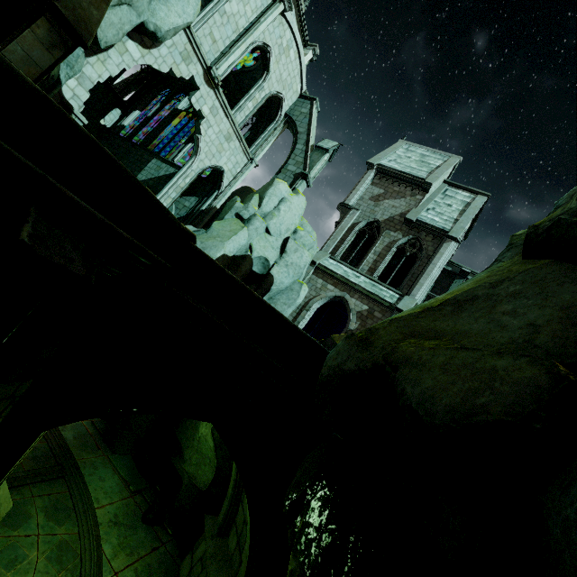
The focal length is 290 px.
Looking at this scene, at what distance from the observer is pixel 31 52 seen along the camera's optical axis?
6.47m

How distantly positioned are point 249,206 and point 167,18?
26.9 feet

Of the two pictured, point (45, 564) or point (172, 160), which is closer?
point (45, 564)

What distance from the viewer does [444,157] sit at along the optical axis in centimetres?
2434

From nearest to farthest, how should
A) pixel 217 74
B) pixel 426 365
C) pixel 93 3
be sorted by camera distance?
pixel 426 365 < pixel 93 3 < pixel 217 74

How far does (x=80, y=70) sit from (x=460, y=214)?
2319cm

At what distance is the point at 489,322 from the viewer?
360 cm

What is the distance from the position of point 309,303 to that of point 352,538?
16950 mm

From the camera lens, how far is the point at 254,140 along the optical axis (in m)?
20.6

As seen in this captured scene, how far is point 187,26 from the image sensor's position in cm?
1310

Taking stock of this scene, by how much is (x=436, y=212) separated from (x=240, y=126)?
1506cm

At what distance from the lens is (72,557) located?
7867 millimetres

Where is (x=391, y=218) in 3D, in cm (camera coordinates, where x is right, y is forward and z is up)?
(771, 2155, 522)

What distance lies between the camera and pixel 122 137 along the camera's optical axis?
2531 cm

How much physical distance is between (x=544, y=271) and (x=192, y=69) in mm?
17060

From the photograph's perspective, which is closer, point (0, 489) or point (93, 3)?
point (0, 489)

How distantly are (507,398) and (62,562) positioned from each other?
37.1ft

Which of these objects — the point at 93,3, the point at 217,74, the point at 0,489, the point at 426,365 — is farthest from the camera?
the point at 217,74

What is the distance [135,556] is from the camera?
875 centimetres

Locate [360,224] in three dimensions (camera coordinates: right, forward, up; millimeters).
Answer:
(5450, 21938, 4902)

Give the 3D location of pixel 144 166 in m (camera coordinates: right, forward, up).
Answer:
(-11.44, 22.95, 9.72)

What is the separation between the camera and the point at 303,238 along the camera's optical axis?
17906 millimetres

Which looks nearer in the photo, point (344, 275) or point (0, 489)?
point (0, 489)
